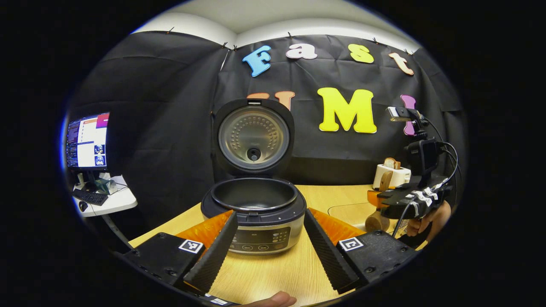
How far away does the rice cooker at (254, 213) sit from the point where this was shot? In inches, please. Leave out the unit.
7.6

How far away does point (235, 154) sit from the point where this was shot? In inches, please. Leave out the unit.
14.1

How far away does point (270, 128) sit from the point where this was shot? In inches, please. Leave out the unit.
13.4

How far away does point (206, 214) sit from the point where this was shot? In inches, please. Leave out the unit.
7.2

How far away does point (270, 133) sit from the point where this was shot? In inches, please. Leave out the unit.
13.7

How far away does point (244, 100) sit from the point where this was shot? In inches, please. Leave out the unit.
11.3

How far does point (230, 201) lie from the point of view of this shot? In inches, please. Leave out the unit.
12.2

